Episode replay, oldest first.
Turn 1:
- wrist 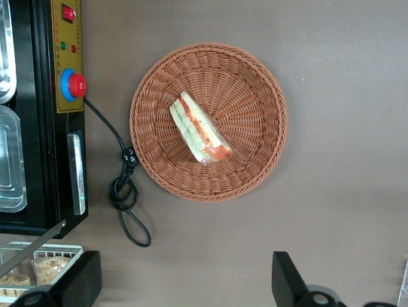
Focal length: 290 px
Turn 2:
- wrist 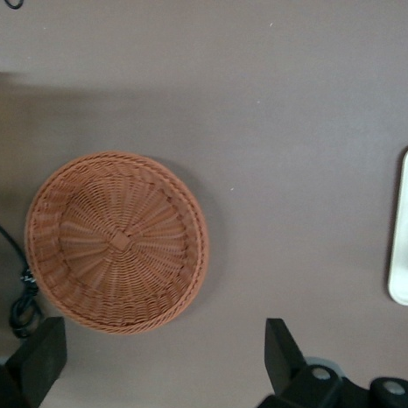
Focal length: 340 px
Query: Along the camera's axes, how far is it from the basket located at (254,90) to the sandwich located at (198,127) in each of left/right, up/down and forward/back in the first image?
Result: left 0.103 m; down 0.078 m; back 0.064 m
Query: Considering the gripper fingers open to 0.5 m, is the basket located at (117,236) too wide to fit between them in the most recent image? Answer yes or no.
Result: no
